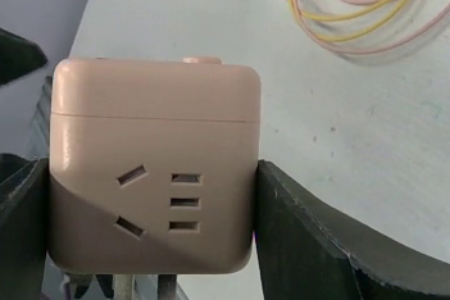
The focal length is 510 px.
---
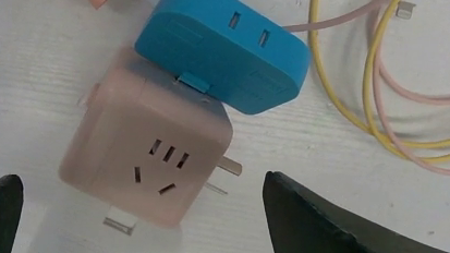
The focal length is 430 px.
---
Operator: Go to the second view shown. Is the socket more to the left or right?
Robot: left
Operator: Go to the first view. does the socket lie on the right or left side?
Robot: left
